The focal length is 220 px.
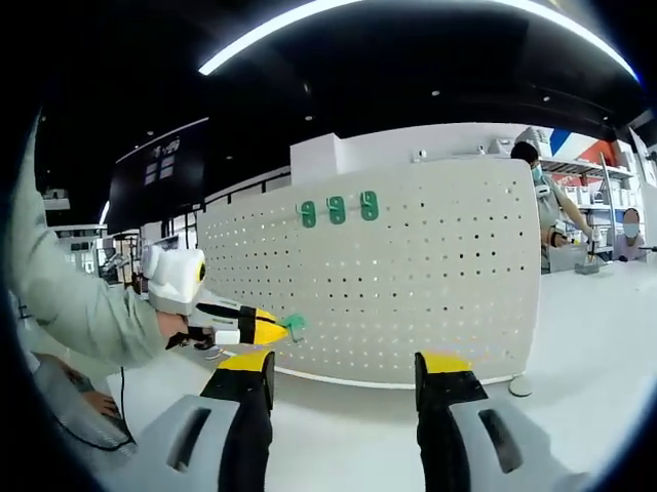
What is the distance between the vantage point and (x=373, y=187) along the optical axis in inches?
12.34

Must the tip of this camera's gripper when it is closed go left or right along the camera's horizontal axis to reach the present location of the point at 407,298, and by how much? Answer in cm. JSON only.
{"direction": "right", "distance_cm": 8.9}

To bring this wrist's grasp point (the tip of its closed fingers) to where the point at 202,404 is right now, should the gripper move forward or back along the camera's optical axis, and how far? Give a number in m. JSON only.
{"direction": "back", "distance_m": 0.081}

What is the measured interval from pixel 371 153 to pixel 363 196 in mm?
2768

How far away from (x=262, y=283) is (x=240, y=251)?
3.29 inches

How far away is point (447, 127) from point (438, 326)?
2.987m

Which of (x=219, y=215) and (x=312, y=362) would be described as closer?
(x=312, y=362)

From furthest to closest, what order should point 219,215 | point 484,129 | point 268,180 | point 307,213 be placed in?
point 268,180
point 484,129
point 219,215
point 307,213

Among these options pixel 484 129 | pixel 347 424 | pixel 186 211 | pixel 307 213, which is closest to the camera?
pixel 347 424

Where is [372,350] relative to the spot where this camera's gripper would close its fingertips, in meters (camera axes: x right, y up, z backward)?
(0.043, -0.108, -0.205)

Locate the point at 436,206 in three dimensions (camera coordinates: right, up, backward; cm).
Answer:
(13.8, 6.4, -28.3)

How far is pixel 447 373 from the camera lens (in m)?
0.078

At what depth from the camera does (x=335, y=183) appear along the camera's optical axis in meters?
0.333

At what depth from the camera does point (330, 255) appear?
34.6 centimetres

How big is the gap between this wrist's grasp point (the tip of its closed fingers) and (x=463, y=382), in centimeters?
7.2

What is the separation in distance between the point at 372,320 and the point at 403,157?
8.985 ft

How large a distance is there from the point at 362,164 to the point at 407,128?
0.823 meters

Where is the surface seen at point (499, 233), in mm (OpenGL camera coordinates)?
(231, 27, -252)

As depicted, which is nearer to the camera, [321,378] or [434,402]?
[434,402]

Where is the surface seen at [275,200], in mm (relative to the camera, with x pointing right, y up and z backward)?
(-116, 93, -376)

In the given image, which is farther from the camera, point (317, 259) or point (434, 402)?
point (317, 259)

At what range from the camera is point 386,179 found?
0.305 metres

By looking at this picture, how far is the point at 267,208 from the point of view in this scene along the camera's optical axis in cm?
38.4

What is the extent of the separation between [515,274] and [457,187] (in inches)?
6.29

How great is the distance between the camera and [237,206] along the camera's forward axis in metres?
0.413

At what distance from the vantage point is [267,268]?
1.307 ft

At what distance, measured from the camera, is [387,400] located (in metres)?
0.292
